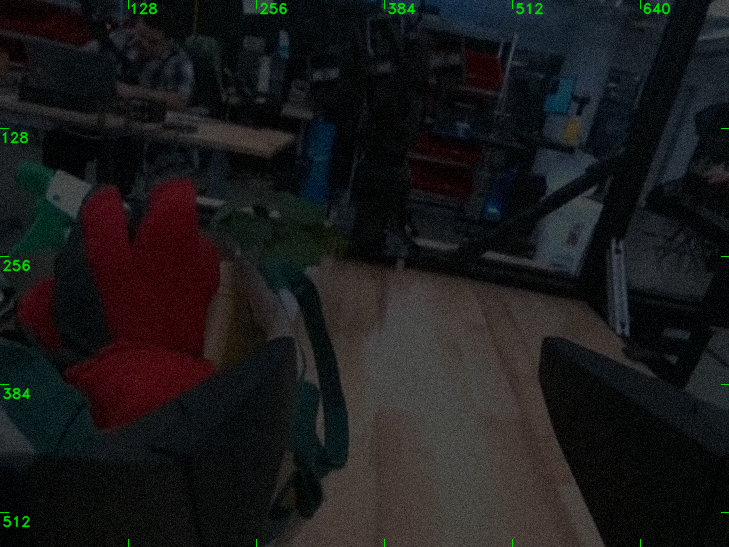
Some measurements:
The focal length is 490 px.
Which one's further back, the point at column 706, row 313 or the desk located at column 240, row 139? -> the desk located at column 240, row 139
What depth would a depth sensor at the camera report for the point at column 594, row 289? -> ~0.76 m
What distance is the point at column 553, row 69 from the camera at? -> ~4.23 m
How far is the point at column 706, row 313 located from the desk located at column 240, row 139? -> ~1.92 m
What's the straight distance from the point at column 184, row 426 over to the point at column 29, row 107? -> ~2.41 m
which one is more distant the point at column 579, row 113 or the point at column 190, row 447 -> the point at column 579, row 113
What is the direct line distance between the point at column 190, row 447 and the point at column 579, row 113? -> ~4.29 m
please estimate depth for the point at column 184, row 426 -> ~0.07 m
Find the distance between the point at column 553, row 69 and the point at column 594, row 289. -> ~4.12 m
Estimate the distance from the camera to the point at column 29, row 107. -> ~1.98 m
